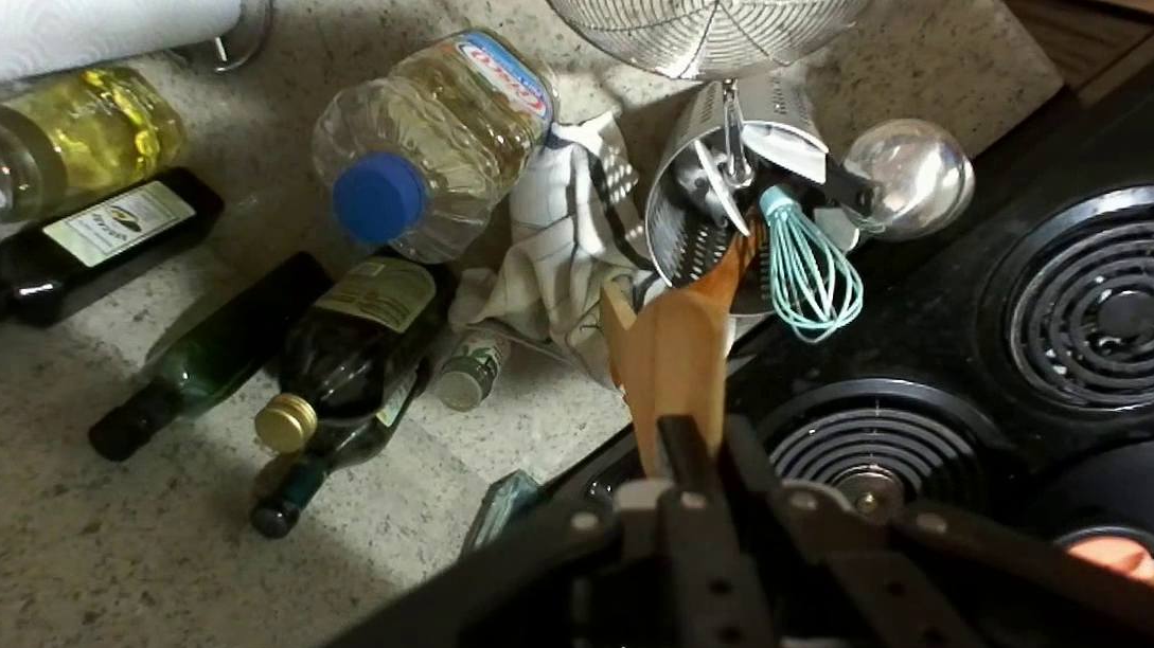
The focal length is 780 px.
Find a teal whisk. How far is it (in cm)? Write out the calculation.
Location: (814, 279)
Opposite edges: (769, 284), (829, 241)
Span in pixels = √((829 − 769)² + (284 − 241)²) = 74 px
Actual span ≈ 4.3 cm
Distance = focal length × actual span ÷ span in pixels = 780 × 4.3 ÷ 74 = 45.3 cm
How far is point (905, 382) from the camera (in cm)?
62.0
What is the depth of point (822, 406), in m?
0.642
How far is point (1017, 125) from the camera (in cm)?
55.7
